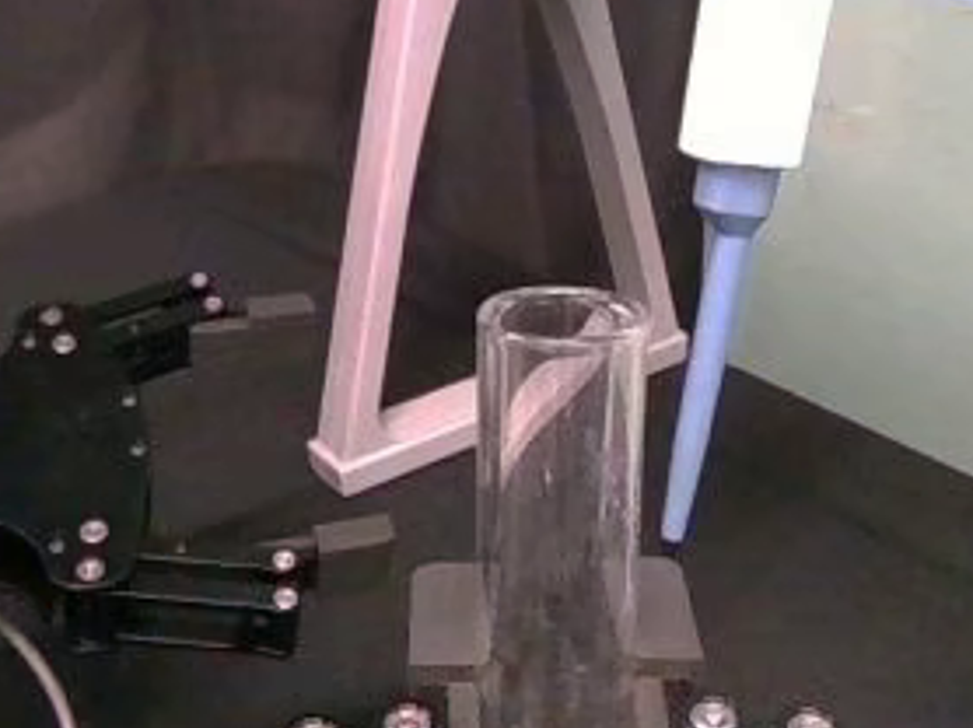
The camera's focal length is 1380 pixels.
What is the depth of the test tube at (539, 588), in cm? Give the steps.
True span: about 1.5 cm
Endpoints: (484, 588), (631, 588)
Span in the image = 631 - 484 = 147 px
Distance = focal length * true span / span in the image = 1380 * 1.5 / 147 = 14.1 cm
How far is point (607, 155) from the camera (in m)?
0.535
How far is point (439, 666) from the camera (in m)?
0.142
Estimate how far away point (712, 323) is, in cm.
33.7
